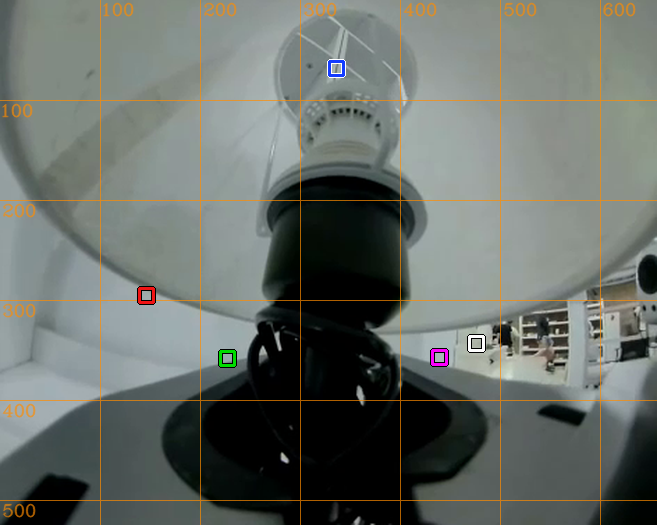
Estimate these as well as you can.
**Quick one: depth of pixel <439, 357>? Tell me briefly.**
913 millimeters from the camera.

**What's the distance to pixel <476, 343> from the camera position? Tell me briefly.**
1134 millimeters, roughly.

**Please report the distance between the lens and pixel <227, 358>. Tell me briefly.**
406 millimeters from the camera.

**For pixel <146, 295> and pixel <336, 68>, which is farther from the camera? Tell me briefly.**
Probably pixel <336, 68>.

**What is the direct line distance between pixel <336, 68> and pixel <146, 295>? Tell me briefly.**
approx 673 millimeters

